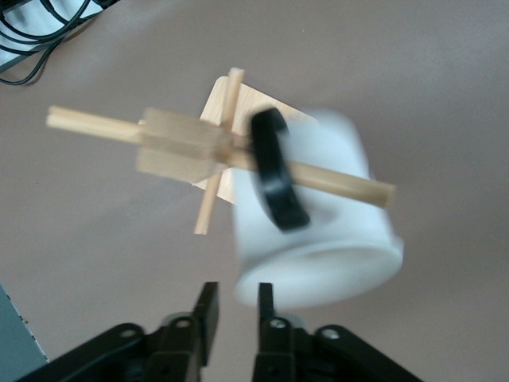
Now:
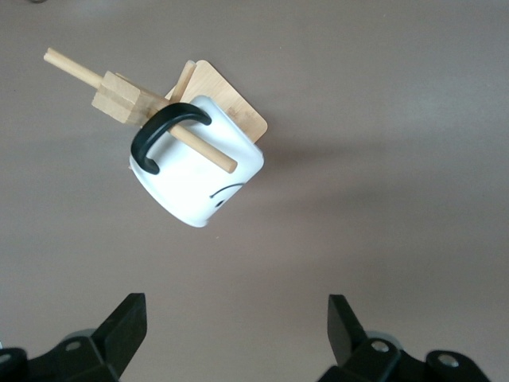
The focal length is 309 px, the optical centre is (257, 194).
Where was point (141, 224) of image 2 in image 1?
[212, 280]
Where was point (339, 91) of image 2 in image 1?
[389, 54]
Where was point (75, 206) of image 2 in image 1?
[136, 284]
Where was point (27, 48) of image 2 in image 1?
[37, 135]
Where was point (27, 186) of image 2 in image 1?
[81, 279]
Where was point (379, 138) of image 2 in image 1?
[457, 90]
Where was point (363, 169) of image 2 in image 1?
[449, 134]
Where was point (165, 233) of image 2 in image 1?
hidden
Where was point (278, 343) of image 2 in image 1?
[413, 369]
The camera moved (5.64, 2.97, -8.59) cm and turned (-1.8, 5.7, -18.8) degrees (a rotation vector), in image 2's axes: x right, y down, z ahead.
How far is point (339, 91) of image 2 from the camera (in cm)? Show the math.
In image 1: (389, 54)
Lens distortion: small
Without the rotation = (389, 54) rotated by (1.8, -5.7, 18.8) degrees = (394, 93)
Shift in x = 394 − 339 = 55 px
Pixels from centre = 394 − 257 = 137 px
Depth = (focal length × move right − pixels from centre × move ahead) ÷ shift = (309 × 5.64 − 137 × (-8.59)) ÷ 55 = (1742.76 − (-1176.83)) ÷ 55 = 2919.59 ÷ 55 = 53.1 cm
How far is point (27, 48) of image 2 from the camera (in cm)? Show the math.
In image 1: (37, 135)
Lens distortion: small
Without the rotation = (37, 135) rotated by (1.8, -5.7, 18.8) degrees = (21, 41)
Shift in y = 41 − 48 = -7 px, too small to triangulate
Depth by eye ≈ 51.4 cm
